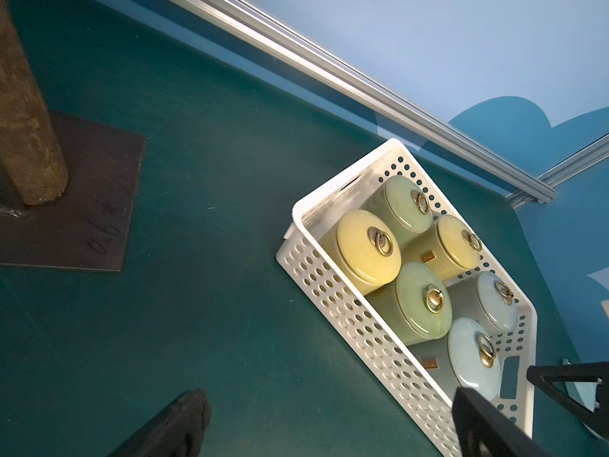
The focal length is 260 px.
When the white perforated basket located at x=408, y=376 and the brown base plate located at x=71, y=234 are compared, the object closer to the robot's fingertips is the white perforated basket.
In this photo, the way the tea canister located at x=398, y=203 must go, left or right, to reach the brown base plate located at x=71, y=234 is left.
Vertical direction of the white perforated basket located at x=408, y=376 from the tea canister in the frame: down
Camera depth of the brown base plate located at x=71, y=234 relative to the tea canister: closer.
